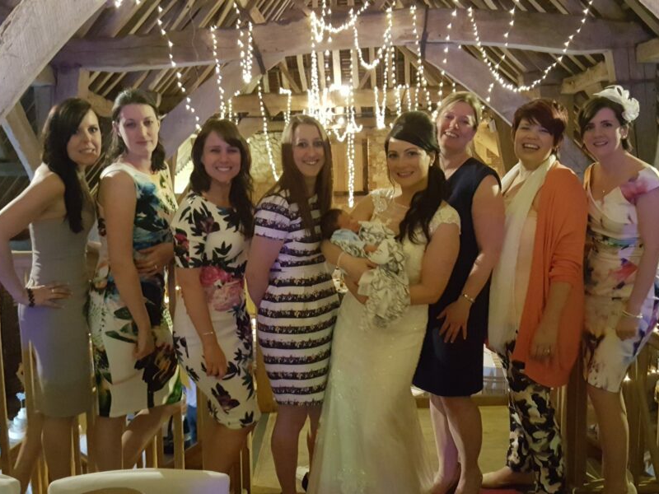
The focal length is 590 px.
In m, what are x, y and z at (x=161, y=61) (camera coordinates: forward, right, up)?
(4.95, -1.39, 1.54)

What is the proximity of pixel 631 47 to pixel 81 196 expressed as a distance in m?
4.45

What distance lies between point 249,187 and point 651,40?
3.98 meters

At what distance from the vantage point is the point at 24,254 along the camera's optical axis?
7.04 feet

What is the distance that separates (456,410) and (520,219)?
0.63 metres

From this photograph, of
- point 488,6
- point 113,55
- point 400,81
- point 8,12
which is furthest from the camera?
point 400,81

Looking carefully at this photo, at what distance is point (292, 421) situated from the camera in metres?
1.80

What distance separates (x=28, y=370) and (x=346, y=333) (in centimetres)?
117

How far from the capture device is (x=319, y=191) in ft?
5.69

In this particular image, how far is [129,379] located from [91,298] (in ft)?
0.91

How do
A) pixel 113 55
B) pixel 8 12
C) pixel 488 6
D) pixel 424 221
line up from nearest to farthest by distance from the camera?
pixel 424 221
pixel 8 12
pixel 113 55
pixel 488 6

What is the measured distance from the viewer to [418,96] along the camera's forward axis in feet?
30.3

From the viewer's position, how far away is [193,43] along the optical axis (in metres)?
5.08

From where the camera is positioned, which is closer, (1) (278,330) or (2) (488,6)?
(1) (278,330)

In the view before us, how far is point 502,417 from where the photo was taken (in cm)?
351

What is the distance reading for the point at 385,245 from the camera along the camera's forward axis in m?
1.61

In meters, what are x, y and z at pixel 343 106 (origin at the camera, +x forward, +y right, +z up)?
(9.56, 0.24, 2.28)

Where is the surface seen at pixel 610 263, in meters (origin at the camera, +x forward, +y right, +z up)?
(1.78, 0.87, -0.05)

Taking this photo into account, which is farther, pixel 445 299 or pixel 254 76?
pixel 254 76

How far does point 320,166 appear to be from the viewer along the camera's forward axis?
5.60 feet

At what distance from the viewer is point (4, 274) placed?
69.2 inches

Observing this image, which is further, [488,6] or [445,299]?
[488,6]

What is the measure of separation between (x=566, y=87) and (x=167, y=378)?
5.82 m
